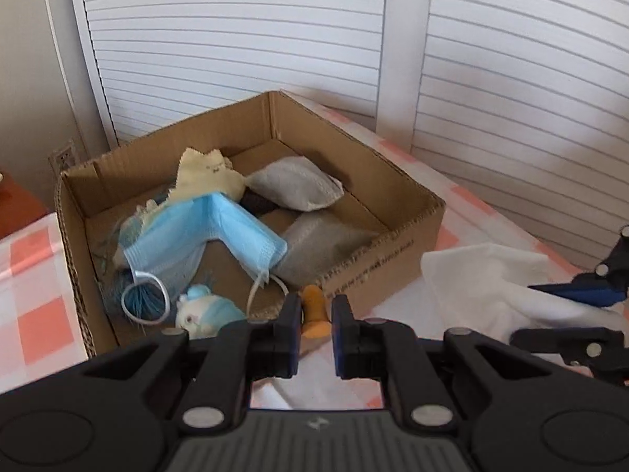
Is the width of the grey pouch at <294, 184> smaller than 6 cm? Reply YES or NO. YES
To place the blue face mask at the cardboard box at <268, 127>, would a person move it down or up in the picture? up
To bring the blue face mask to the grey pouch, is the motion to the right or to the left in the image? right
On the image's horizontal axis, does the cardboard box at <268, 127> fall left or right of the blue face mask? right
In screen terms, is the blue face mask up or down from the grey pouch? down
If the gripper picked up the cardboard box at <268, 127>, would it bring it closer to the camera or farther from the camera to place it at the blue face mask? closer
